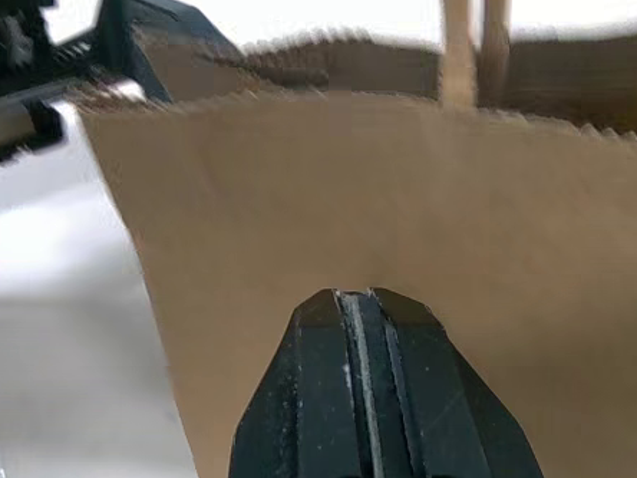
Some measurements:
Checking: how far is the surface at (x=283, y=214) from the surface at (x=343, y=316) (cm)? The estimated distance from the surface at (x=343, y=316) to the surface at (x=283, y=214) is 2.5 centimeters.
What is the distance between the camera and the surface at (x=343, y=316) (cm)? Relative to the camera, the surface at (x=343, y=316) sits at a depth of 7.9 centimeters.
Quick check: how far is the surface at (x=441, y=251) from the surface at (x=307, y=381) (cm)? Measured point to point, the surface at (x=441, y=251) and the surface at (x=307, y=381) are 3.3 centimeters apart.
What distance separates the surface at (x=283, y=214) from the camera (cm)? The depth of the surface at (x=283, y=214) is 9.7 centimeters.
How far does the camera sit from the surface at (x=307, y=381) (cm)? Measured from the camera, the surface at (x=307, y=381) is 6.7 centimeters away.
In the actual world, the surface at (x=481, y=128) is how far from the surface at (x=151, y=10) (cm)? A string stretched from the surface at (x=481, y=128) to the surface at (x=151, y=10) would measure 12.1 centimeters.
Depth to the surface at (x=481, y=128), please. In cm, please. The camera sees the surface at (x=481, y=128) at a depth of 7.8 centimeters.
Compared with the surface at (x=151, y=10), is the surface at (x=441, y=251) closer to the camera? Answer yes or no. yes
